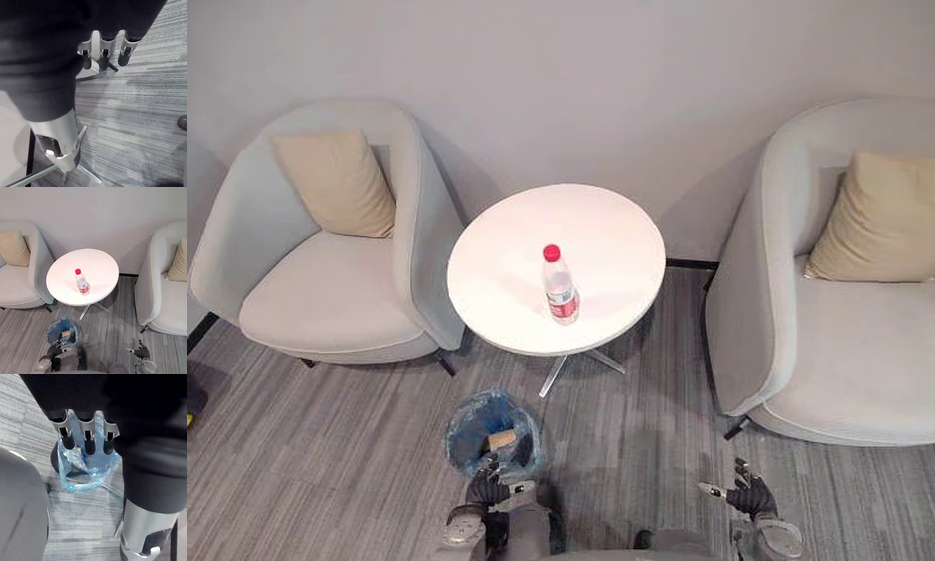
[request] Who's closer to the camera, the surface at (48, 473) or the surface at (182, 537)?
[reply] the surface at (48, 473)
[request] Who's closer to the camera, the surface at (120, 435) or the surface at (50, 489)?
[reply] the surface at (120, 435)
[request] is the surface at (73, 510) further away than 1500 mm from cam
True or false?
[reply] false
